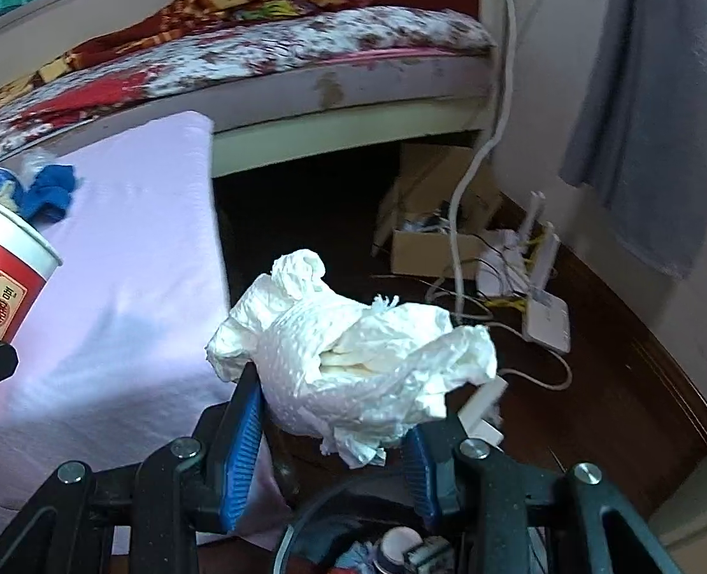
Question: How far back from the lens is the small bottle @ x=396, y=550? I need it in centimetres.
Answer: About 42 cm.

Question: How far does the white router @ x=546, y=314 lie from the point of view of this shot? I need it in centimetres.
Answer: About 76 cm.

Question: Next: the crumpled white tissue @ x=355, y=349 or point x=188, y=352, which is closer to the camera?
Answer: The crumpled white tissue @ x=355, y=349.

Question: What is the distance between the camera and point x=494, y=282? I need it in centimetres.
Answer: About 85 cm.

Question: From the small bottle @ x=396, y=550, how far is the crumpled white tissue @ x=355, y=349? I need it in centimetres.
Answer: About 46 cm.

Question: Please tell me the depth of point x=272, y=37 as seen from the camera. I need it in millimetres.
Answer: About 676 mm.

